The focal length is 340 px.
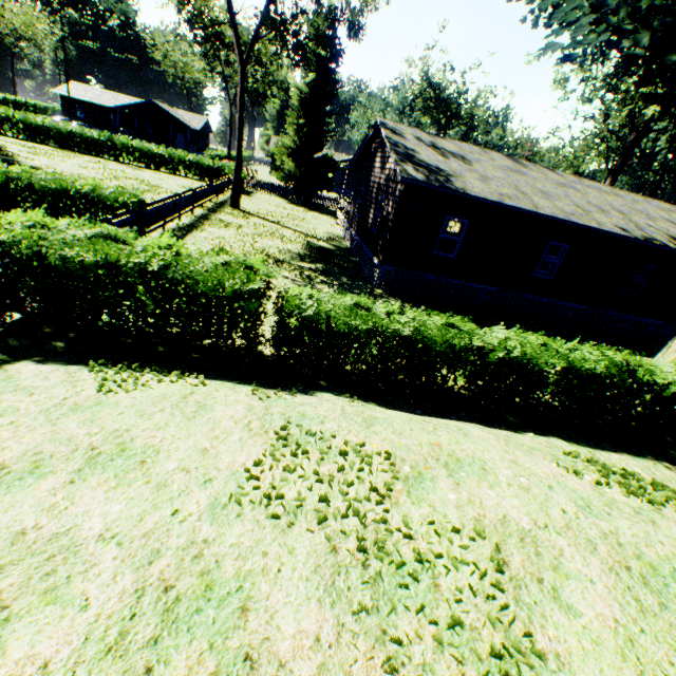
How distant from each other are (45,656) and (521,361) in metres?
7.91

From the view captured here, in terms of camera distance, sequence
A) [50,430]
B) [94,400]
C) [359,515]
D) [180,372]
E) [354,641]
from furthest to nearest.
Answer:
[180,372] > [94,400] > [50,430] > [359,515] > [354,641]

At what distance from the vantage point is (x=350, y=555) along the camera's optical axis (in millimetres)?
2854

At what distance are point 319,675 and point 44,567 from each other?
6.96 feet

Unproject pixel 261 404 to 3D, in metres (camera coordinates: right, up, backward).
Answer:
(-1.20, -1.03, -5.29)

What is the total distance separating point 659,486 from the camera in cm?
473

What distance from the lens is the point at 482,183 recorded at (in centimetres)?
1334

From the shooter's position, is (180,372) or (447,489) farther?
(180,372)

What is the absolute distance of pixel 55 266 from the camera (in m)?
6.05

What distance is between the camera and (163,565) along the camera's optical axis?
2576 millimetres

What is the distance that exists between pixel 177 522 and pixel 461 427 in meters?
4.32

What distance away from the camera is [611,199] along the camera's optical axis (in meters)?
17.1

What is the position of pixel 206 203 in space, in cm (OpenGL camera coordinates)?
(-911, 933, -2341)

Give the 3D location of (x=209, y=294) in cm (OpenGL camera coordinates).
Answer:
(-240, 82, -631)

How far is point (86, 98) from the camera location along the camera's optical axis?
5262cm

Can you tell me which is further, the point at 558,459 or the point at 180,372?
the point at 180,372

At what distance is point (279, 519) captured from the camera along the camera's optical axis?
120 inches

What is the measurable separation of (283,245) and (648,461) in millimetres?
16154

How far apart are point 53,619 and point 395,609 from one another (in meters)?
2.29

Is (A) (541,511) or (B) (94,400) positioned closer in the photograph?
(A) (541,511)

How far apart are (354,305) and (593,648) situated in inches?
234

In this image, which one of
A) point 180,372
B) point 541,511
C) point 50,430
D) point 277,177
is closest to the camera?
point 541,511

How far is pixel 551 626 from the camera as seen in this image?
2.57 m
